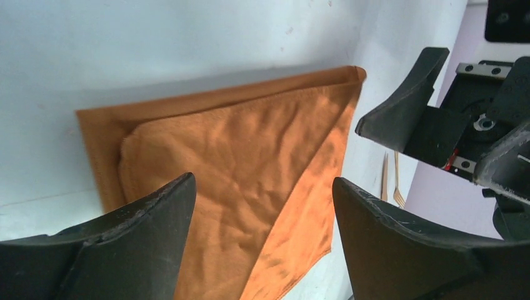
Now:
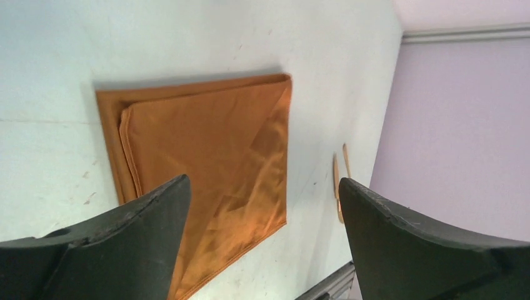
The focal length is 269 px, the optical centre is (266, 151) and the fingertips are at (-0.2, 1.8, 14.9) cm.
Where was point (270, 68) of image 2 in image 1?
[331, 58]
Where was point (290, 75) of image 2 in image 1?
[363, 70]
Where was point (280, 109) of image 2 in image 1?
[345, 115]
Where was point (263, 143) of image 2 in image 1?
[317, 161]
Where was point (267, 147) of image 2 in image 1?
[321, 165]
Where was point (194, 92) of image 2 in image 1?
[236, 100]
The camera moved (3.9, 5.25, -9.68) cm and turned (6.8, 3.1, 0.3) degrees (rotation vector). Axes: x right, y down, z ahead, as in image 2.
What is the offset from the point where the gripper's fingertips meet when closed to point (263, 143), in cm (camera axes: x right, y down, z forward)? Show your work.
Match in image 1: (317, 161)
Lens distortion: small
Corrected for the turn = (317, 161) rotated by (-6.8, -3.1, -0.3) degrees = (303, 193)
Disparity in y = 193 - 143 = 50 px
Pixels from centre = 193 - 151 = 42 px
Depth = (focal length * move down - pixels from centre * move ahead) / disparity = (269 * 5.25 - 42 * (-9.68)) / 50 = (1412.25 - (-406.56)) / 50 = 1818.81 / 50 = 36.4 cm
Right of the camera = (x - centre x) * depth / focal length = (263 - 266) * 36.4 / 269 = -0.4 cm
Down from the camera = (y - centre y) * depth / focal length = (143 - 151) * 36.4 / 269 = -1.1 cm
From the fingertips = (right, down, depth) - fingertips = (-0.4, -1.1, 36.4) - (-0.2, 1.8, 14.9) = (-0.2, -2.9, 21.5) cm
Would closing now pinch that exact spot? no
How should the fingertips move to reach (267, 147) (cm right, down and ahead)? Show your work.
Match in image 1: (321, 165)
Lens distortion: small
Corrected for the turn = (321, 165) rotated by (-6.8, -3.1, -0.3) degrees = (307, 197)
Disparity in y = 197 - 147 = 50 px
Pixels from centre = 197 - 151 = 46 px
Depth = (focal length * move down - pixels from centre * move ahead) / disparity = (269 * 5.25 - 46 * (-9.68)) / 50 = (1412.25 - (-445.28)) / 50 = 1857.53 / 50 = 37.2 cm
Right of the camera = (x - centre x) * depth / focal length = (267 - 266) * 37.2 / 269 = 0.1 cm
Down from the camera = (y - centre y) * depth / focal length = (147 - 151) * 37.2 / 269 = -0.6 cm
From the fingertips = (right, down, depth) - fingertips = (0.1, -0.6, 37.2) - (-0.2, 1.8, 14.9) = (0.3, -2.4, 22.3) cm
Would closing now pinch that exact spot? no
